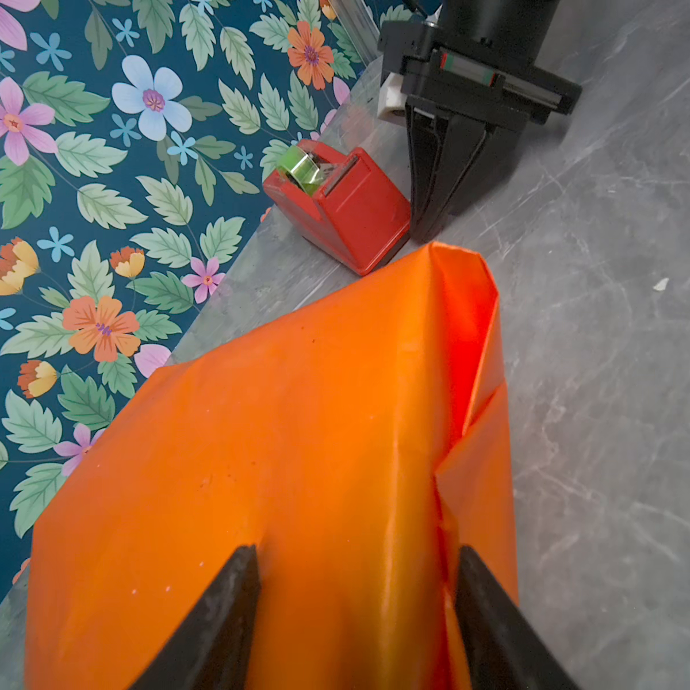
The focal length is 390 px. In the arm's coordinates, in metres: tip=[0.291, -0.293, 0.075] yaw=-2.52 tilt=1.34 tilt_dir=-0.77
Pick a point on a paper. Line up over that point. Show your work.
Paper: pixel (305, 447)
Spot straight below the gripper: (353, 571)
Error right in the picture ≈ -0.004 m
Error up in the picture ≈ 0.027 m
Picture right, in the arm's axes = (cos(yaw), sin(yaw)) = (cos(-2.52), sin(-2.52)) = (-0.813, -0.582)
Picture up, in the arm's axes = (-sin(yaw), cos(yaw)) = (0.582, -0.813)
Move = error right × picture right + error up × picture up = -0.004 × (-0.813, -0.582) + 0.027 × (0.582, -0.813) = (0.019, -0.020) m
New position = tip + move = (0.291, -0.293) + (0.019, -0.020) = (0.310, -0.313) m
Length of the move = √(0.019² + (-0.020)²) = 0.028 m
Lined up before moving (within 0.02 m)? 0.028 ≥ 0.02, so no
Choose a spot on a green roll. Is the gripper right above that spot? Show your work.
Green roll: pixel (302, 167)
Spot straight below the gripper: (353, 571)
Error right in the picture ≈ -0.038 m
Error up in the picture ≈ 0.280 m
Picture right, in the arm's axes = (cos(yaw), sin(yaw)) = (cos(-2.52), sin(-2.52)) = (-0.813, -0.582)
Picture up, in the arm's axes = (-sin(yaw), cos(yaw)) = (0.582, -0.813)
Move = error right × picture right + error up × picture up = -0.038 × (-0.813, -0.582) + 0.280 × (0.582, -0.813) = (0.194, -0.206) m
New position = tip + move = (0.291, -0.293) + (0.194, -0.206) = (0.485, -0.499) m
Length of the move = √(0.194² + (-0.206)²) = 0.283 m
Lined up (within 0.02 m)? 0.283 ≥ 0.02, so no
